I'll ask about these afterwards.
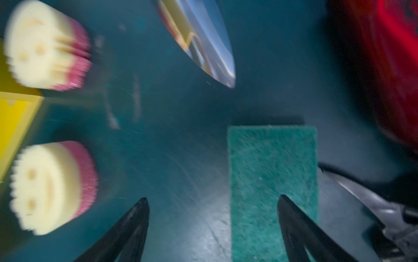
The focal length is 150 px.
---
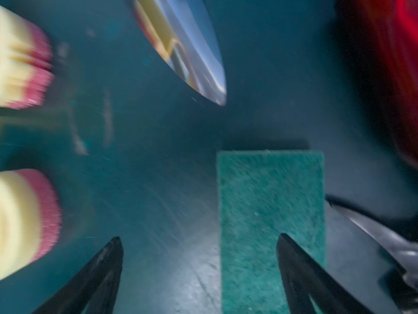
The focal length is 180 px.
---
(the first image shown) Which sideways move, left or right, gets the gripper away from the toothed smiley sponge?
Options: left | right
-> right
